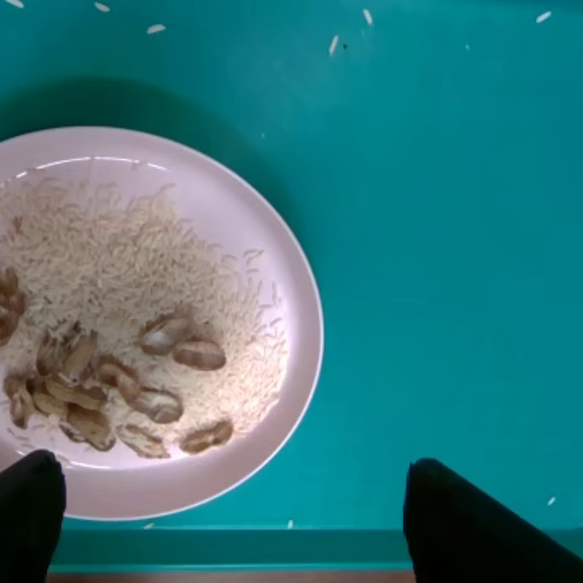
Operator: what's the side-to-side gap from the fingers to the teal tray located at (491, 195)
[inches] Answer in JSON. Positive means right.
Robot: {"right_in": 4.5}
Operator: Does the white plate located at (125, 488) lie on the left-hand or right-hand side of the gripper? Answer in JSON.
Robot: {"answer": "left"}
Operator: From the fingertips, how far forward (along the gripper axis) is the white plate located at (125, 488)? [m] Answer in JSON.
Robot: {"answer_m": 0.122}
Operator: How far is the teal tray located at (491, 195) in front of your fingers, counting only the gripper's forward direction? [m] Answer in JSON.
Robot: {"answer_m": 0.159}
